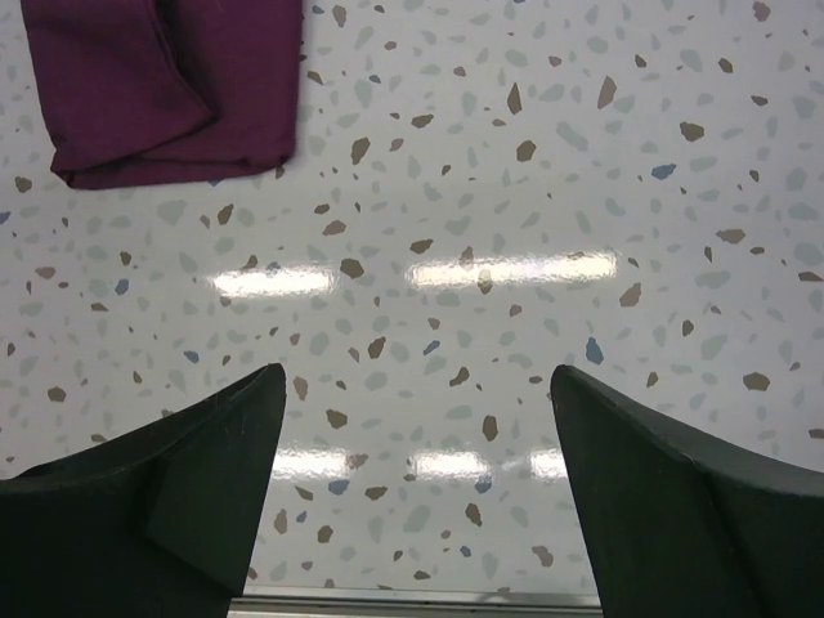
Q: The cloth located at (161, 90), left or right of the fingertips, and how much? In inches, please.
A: 8.9 left
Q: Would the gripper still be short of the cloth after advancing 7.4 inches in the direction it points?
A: yes
